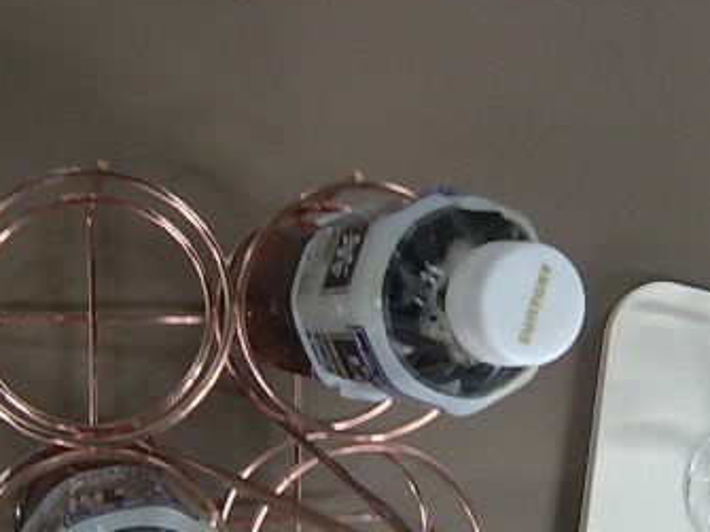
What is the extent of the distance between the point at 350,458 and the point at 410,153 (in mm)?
151

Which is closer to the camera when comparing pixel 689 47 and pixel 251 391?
pixel 251 391

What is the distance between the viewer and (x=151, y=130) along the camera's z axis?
1.464 ft

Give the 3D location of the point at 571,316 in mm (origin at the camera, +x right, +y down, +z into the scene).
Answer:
(61, 14, 278)

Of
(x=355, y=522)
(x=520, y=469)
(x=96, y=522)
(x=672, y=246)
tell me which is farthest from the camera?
(x=672, y=246)

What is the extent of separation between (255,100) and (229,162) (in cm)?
3.2

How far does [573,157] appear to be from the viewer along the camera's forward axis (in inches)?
20.35

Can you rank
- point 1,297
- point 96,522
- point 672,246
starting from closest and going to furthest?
point 96,522, point 1,297, point 672,246

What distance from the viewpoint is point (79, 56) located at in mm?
439

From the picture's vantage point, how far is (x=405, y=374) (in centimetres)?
30.2

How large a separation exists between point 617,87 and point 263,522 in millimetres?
291

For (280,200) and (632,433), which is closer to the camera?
(280,200)

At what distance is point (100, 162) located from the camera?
0.436 meters

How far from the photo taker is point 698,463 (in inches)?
20.52

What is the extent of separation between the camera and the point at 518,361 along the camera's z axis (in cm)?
27.5

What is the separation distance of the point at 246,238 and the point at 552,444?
0.190 metres

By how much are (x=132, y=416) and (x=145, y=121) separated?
5.13 inches

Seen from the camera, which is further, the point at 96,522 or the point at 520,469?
the point at 520,469

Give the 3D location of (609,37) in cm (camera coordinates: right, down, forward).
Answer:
(13.5, -12.1, 53.2)

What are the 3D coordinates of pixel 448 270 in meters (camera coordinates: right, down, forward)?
(0.027, 0.001, 0.290)

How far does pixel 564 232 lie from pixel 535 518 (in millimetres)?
148

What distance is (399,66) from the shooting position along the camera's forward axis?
49.0 centimetres

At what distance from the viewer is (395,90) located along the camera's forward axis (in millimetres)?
488
